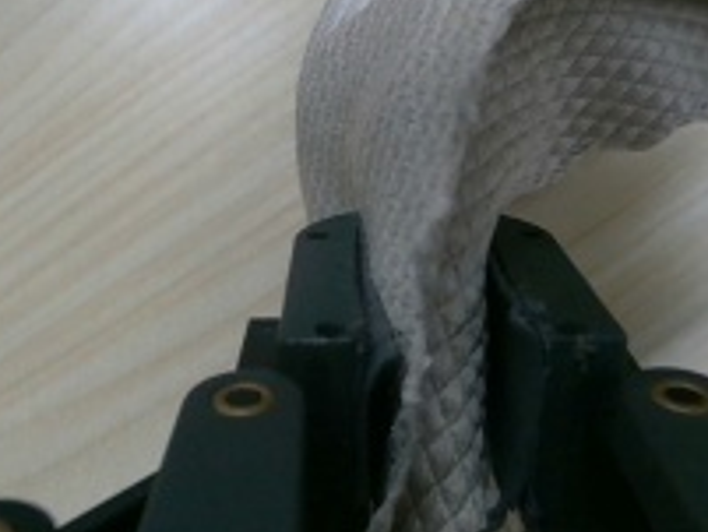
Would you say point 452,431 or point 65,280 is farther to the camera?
point 65,280

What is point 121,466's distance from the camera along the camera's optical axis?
0.484 feet

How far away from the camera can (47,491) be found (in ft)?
0.491

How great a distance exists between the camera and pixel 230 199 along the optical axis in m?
0.166

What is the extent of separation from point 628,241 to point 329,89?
0.220 ft

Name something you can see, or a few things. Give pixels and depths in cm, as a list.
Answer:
- cloth (544, 26): 8.6 cm

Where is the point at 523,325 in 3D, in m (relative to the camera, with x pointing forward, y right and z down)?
(0.077, 0.017, 0.006)

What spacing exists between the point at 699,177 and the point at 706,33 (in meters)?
0.054

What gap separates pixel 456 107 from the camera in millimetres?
83

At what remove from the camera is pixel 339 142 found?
0.105 meters

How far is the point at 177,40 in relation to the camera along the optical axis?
190 millimetres

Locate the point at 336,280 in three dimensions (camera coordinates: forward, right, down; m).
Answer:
(0.086, -0.002, 0.001)

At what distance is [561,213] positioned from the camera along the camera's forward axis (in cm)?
14.5

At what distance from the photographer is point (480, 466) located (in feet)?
0.271

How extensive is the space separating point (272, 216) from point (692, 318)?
8.3 centimetres

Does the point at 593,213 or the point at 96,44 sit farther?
the point at 96,44

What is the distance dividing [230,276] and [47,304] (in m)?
0.043

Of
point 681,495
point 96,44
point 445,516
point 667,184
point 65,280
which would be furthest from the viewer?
point 96,44
